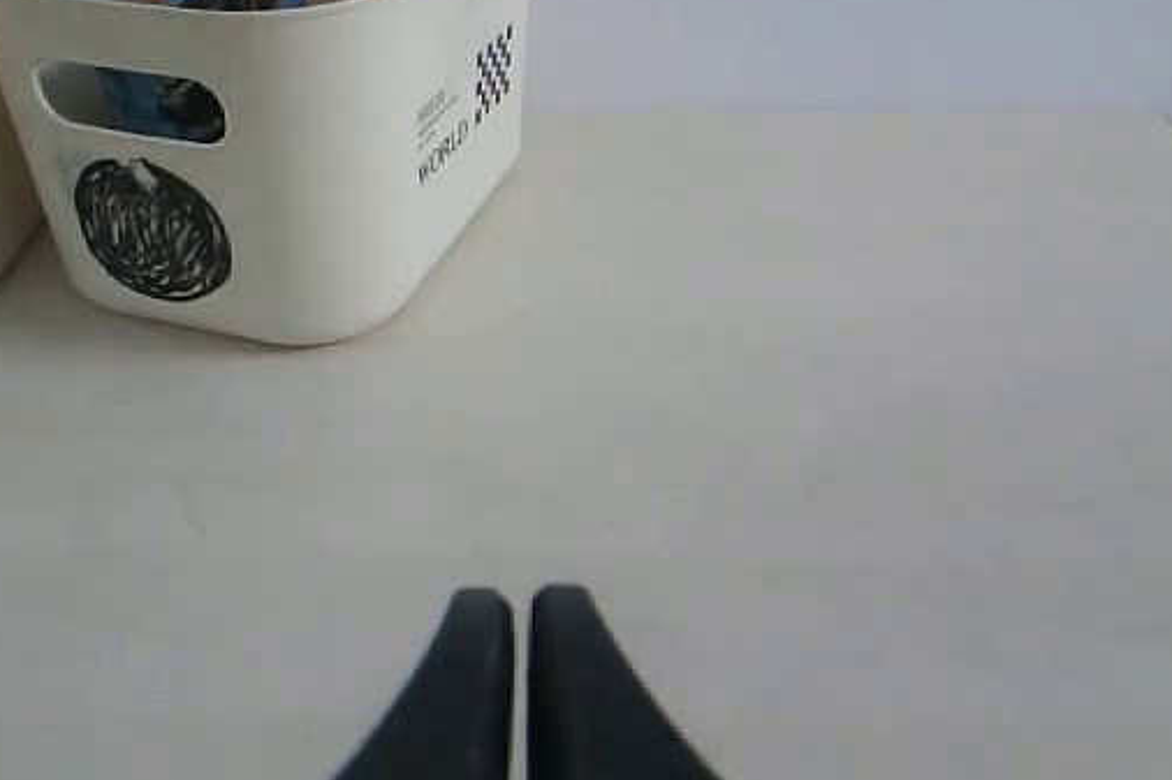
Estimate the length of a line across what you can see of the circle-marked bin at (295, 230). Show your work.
Real size ~ 23.1 cm
Edges: (8, 99), (519, 99)
Size in pixels = 519 - 8 = 511 px
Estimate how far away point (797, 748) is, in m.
0.313
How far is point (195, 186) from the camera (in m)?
0.422
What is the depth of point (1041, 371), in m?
0.455
